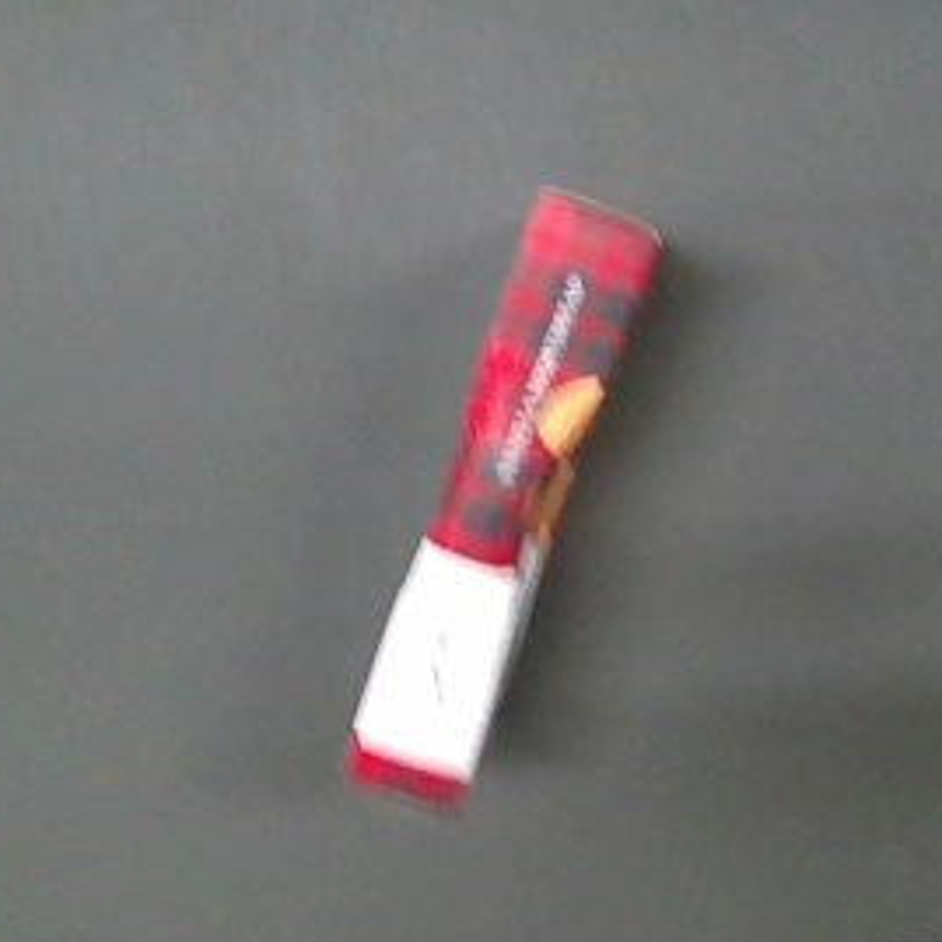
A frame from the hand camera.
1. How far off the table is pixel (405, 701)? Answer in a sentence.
Its height is 8.0 centimeters.
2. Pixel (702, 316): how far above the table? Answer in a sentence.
Its height is 0.0 centimeters.
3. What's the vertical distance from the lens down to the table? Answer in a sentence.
The camera is at 53.1 centimeters.
